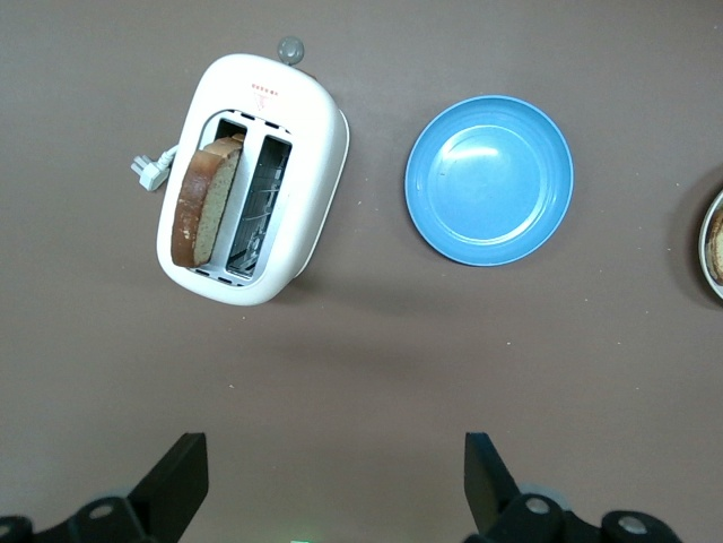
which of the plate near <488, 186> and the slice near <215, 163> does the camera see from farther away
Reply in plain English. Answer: The plate is deeper.
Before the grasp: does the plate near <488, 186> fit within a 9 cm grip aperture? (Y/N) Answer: N.
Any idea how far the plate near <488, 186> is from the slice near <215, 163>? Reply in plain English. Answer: Around 33.3 cm, point to point.
